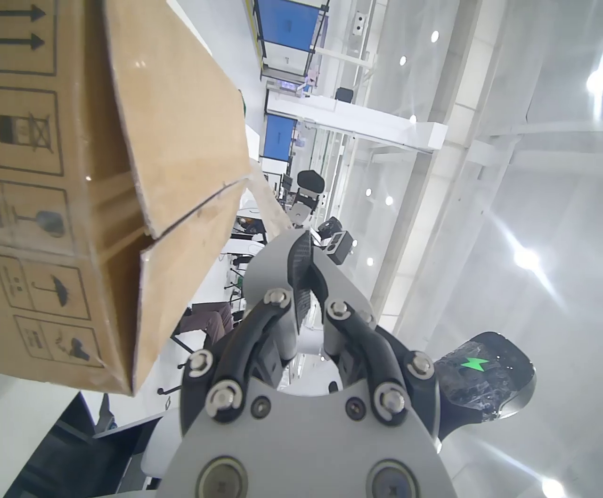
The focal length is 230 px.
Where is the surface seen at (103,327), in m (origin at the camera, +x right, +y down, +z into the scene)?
(-0.114, 0.044, 0.119)

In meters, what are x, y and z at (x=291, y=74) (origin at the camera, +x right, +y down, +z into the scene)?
(-0.330, -3.595, 4.532)

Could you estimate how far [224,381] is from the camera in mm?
62

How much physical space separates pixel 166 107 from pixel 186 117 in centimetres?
2.8

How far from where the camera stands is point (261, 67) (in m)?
4.427

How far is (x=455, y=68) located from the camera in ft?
13.693

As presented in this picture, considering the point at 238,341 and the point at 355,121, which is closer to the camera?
the point at 238,341

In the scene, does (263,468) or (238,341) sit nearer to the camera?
(263,468)

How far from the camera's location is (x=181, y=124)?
137 mm

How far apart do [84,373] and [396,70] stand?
7381 millimetres

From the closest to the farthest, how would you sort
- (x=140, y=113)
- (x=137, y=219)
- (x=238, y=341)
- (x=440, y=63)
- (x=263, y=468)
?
1. (x=263, y=468)
2. (x=238, y=341)
3. (x=140, y=113)
4. (x=137, y=219)
5. (x=440, y=63)

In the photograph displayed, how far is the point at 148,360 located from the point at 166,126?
0.159m

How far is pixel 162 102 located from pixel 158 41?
2.9 centimetres

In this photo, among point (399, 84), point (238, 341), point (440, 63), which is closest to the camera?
point (238, 341)

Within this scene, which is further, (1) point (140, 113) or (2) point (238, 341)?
(1) point (140, 113)

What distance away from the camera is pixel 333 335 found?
0.281 ft

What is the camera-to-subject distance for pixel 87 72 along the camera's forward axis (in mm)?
79

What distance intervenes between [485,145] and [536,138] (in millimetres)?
911

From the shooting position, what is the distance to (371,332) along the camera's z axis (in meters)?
0.080

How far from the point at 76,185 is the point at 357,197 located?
23.493 feet

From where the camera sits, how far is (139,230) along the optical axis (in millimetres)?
130

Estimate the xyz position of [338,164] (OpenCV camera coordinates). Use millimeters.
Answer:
(916, -2449, 6519)

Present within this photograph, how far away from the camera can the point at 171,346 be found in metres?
2.337
